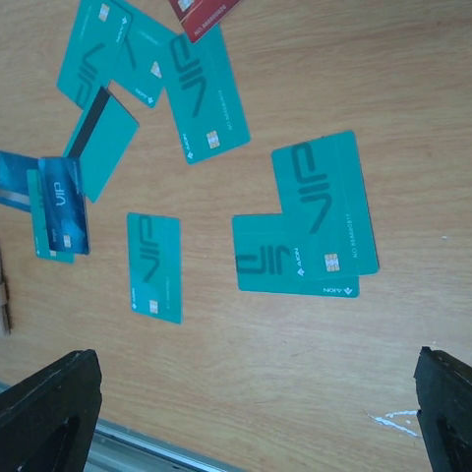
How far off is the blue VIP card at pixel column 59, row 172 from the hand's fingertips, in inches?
12.3 inches

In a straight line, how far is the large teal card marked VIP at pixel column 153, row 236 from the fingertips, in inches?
8.9 inches

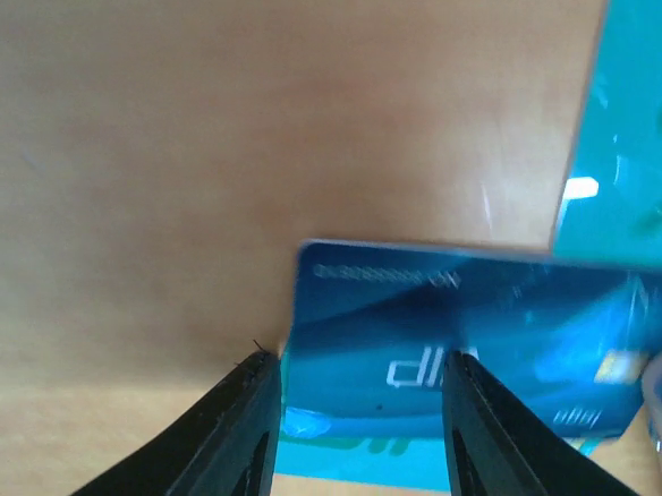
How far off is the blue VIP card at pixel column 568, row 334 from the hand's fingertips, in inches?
1.8 inches

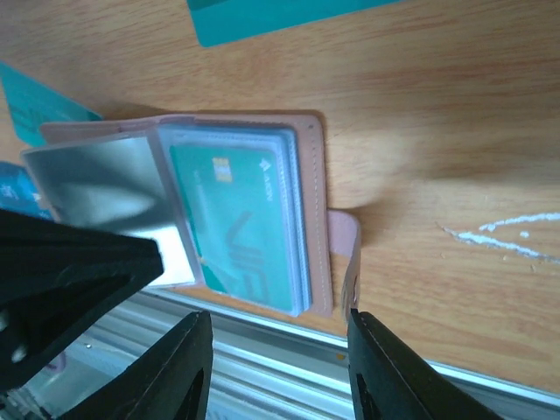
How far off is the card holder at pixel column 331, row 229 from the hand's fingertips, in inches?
2.6 inches

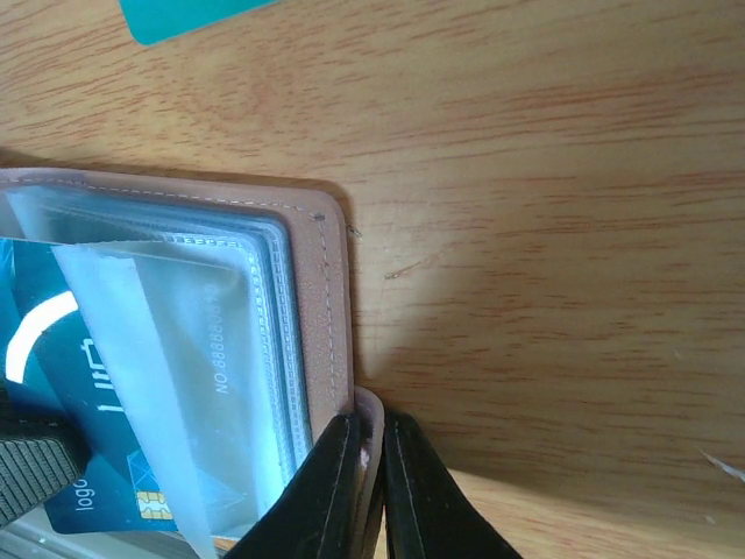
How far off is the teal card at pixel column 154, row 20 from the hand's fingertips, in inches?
3.4 inches

